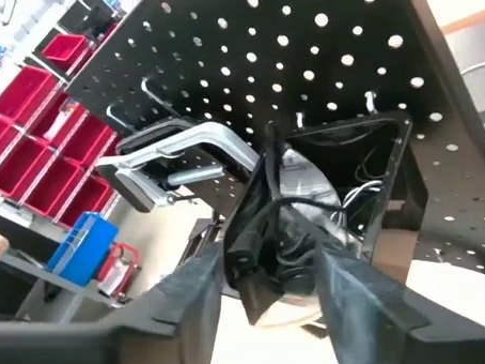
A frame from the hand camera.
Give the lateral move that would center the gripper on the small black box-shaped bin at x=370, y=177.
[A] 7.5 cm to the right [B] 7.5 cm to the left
A
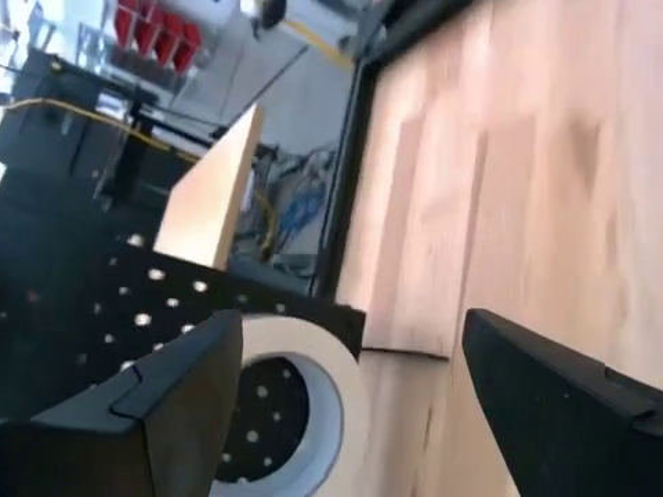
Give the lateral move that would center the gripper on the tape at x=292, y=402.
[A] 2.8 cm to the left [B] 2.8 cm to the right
A
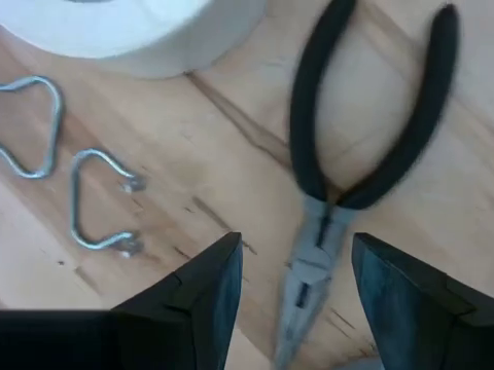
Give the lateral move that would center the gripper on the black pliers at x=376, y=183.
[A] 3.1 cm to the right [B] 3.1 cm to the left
A
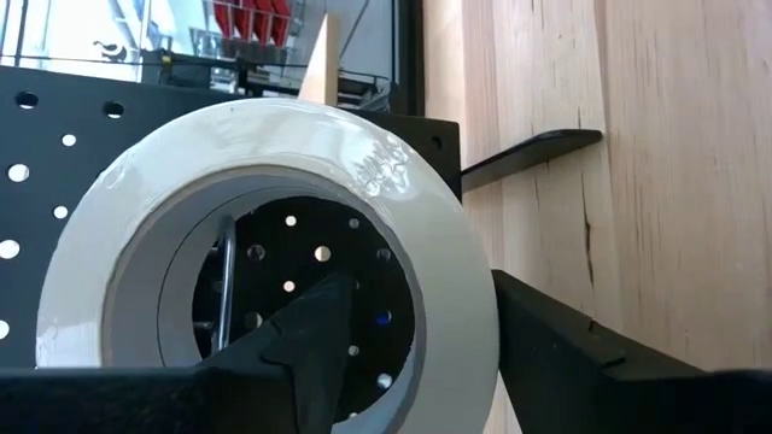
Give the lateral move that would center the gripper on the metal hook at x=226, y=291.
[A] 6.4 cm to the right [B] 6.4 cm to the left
B
